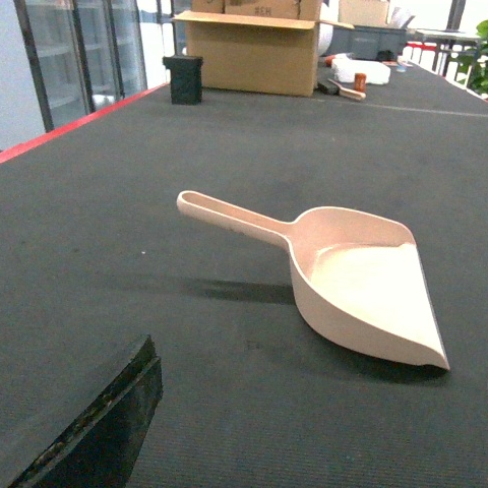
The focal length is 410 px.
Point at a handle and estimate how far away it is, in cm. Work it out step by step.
Pixel: (202, 207)
Edge pixels: (178, 199), (287, 236)
Span in pixels = √((287 − 178)² + (236 − 199)²) = 115 px
Real span ≈ 12.5 cm
Depth = focal length × real span / span in pixels = 410 × 12.5 / 115 = 44.6 cm
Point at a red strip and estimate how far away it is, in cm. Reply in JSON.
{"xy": [21, 147], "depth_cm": 79.9}
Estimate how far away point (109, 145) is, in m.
0.957
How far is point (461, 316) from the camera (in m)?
0.438
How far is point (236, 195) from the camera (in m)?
0.711
